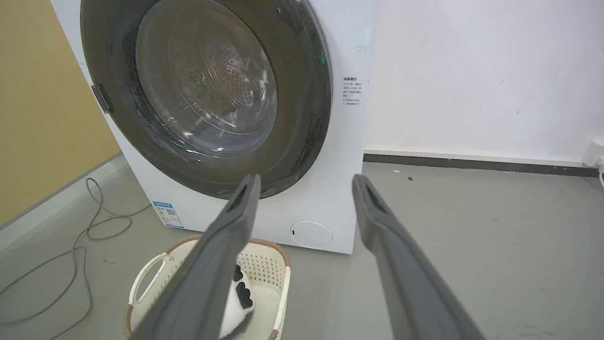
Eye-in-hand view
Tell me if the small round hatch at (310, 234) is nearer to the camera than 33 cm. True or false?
False.
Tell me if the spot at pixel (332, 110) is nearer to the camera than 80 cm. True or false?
True.
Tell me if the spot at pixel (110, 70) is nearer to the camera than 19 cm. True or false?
False.
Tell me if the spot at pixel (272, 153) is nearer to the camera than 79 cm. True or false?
True.
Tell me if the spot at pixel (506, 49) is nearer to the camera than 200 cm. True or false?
True.
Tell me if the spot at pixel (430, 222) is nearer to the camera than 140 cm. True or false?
True.
